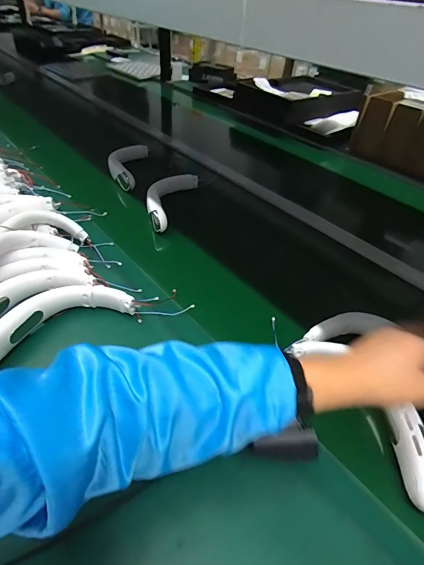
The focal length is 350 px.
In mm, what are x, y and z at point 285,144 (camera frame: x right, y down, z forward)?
(284, -538, 1303)

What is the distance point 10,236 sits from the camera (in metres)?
0.584

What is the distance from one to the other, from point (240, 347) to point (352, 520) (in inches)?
8.53

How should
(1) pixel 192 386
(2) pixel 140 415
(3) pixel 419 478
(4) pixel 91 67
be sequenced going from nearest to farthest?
(2) pixel 140 415 → (1) pixel 192 386 → (3) pixel 419 478 → (4) pixel 91 67

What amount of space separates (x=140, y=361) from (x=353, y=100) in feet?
4.575

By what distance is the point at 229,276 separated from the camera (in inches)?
41.07

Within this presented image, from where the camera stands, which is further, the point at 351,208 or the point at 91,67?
the point at 91,67

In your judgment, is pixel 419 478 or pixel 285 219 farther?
pixel 285 219

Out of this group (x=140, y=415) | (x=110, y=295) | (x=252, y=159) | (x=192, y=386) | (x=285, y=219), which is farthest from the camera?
(x=252, y=159)

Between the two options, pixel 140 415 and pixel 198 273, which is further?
pixel 198 273

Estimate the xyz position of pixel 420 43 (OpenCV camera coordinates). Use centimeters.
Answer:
(98.8, -113.3, 155.6)

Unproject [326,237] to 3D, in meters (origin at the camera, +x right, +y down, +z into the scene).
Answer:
(0.337, -0.135, 1.009)

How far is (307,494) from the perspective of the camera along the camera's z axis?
402 millimetres

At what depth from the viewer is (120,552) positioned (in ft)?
1.160

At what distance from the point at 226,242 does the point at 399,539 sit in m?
0.761

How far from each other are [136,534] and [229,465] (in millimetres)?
115

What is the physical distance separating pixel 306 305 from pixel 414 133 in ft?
2.004

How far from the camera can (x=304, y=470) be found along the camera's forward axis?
41.6 cm

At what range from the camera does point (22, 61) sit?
2.218 meters

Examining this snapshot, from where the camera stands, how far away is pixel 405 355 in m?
0.353

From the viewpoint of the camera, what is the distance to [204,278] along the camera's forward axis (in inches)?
40.36

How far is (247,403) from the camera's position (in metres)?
0.321

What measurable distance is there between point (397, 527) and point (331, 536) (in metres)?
0.067
